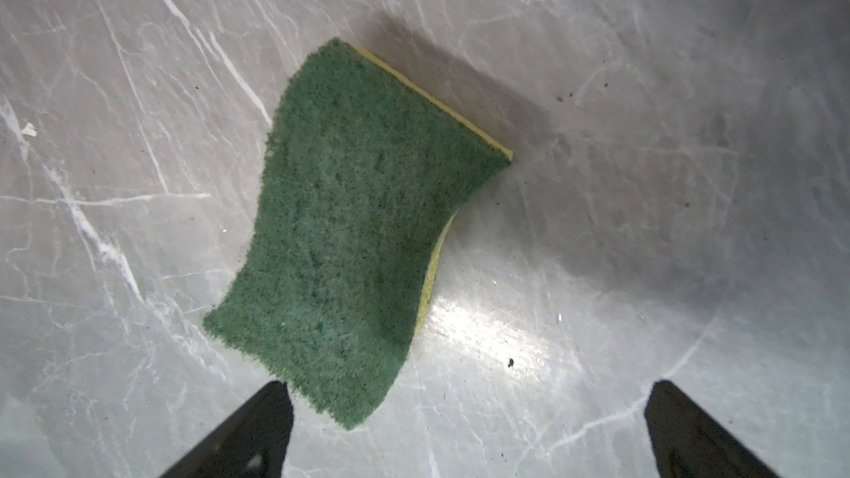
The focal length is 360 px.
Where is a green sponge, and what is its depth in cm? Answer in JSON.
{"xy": [377, 162], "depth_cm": 11.4}
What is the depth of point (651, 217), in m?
0.128
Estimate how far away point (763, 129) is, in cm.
11.9
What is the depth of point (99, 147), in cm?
15.6
